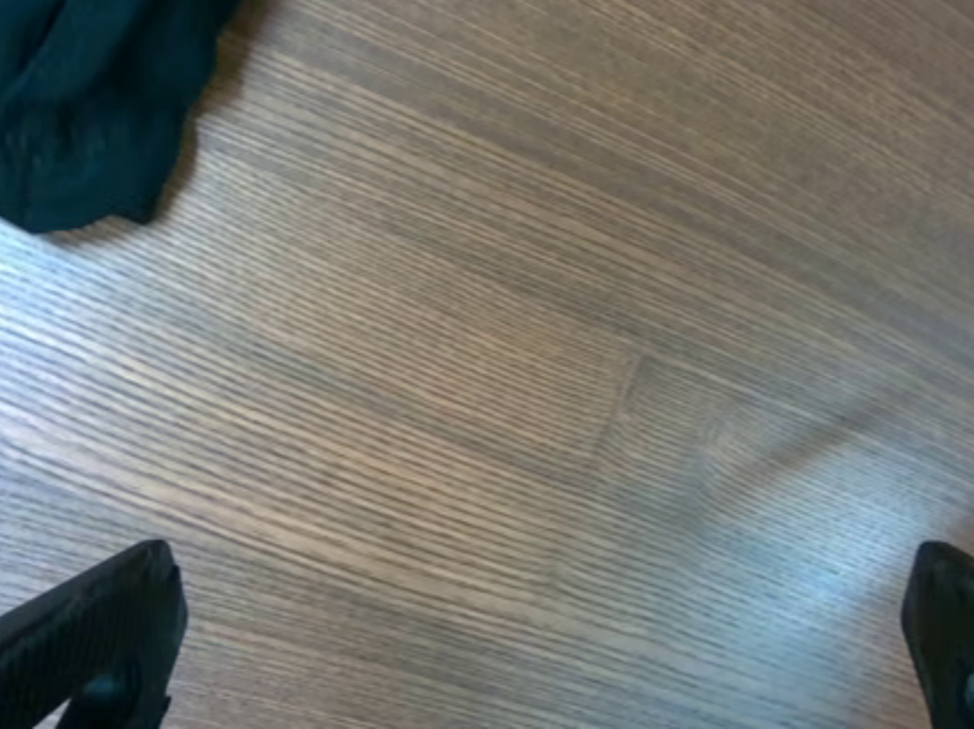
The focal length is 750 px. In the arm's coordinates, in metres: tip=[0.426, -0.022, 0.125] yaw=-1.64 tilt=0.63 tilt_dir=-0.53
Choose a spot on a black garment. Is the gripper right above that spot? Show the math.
Black garment: at (19, 14)
Where the gripper would land: (406, 468)
Gap right in the picture ~ -0.095 m
Gap up in the picture ~ 0.106 m
Picture right, in the arm's axes = (cos(yaw), sin(yaw)) = (cos(-1.64), sin(-1.64)) = (-0.069, -0.998)
Picture up, in the arm's axes = (-sin(yaw), cos(yaw)) = (0.998, -0.069)
Move = gap right * picture right + gap up * picture up = -0.095 * (-0.069, -0.998) + 0.106 * (0.998, -0.069) = (0.112, 0.087) m
Goal = tip + move = (0.426, -0.022) + (0.112, 0.087) = (0.538, 0.065) m
Distance to move = sqrt(0.112**2 + 0.087**2) = 0.142 m
Lined up (within 0.02 m)? 0.142 >= 0.02, so no
